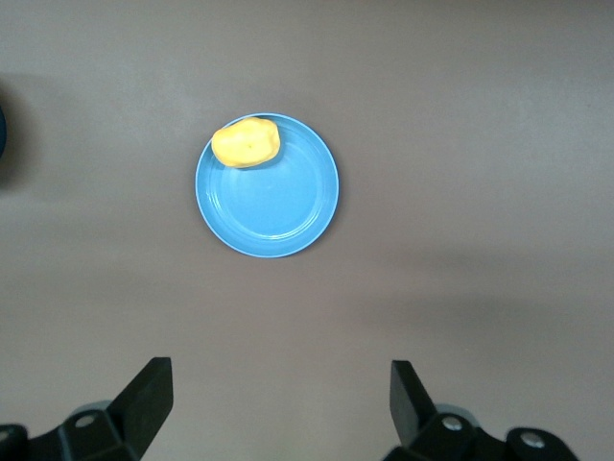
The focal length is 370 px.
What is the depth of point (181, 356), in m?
0.587
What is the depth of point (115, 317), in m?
0.581
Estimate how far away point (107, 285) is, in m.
0.572
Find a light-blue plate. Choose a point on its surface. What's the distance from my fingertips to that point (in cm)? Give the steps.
Where the fingertips would meet: at (284, 367), depth ~ 16.4 cm
Light-blue plate: at (270, 208), depth ~ 53.5 cm
Forward = object depth - fingertip depth = 53.5 - 16.4 = 37.1 cm
Right of the fingertips ~ -4.6 cm
Down from the fingertips ~ -9.3 cm
Straight-line distance = sqrt(forward**2 + right**2 + down**2) = sqrt(37.1**2 + (-4.6)**2 + (-9.3)**2) = 38.5 cm
